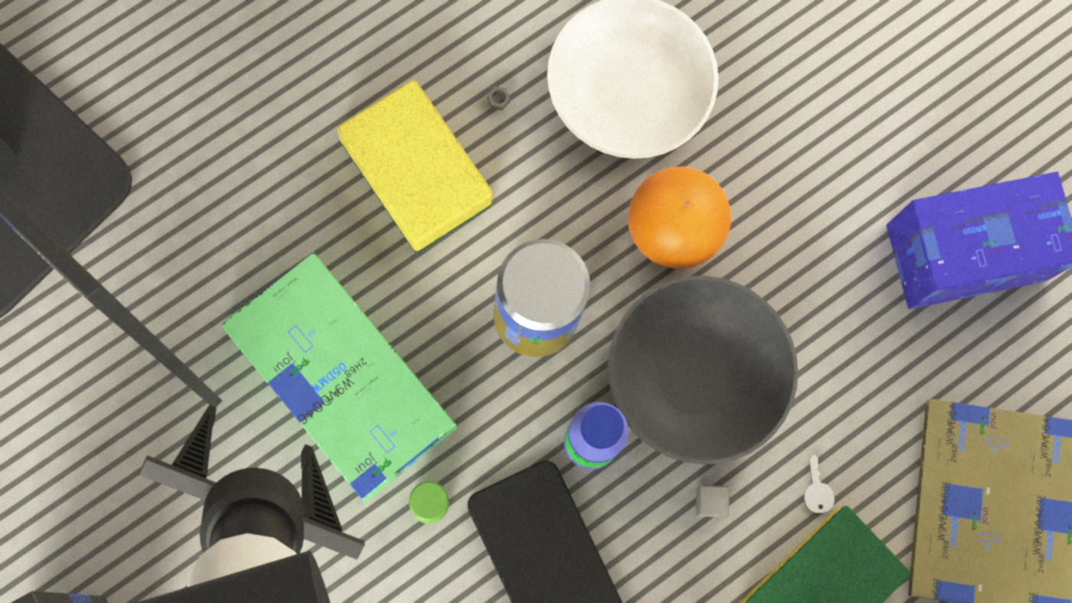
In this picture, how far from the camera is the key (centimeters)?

120.0

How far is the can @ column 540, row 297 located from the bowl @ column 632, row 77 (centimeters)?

25.1

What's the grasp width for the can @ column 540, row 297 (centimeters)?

6.4

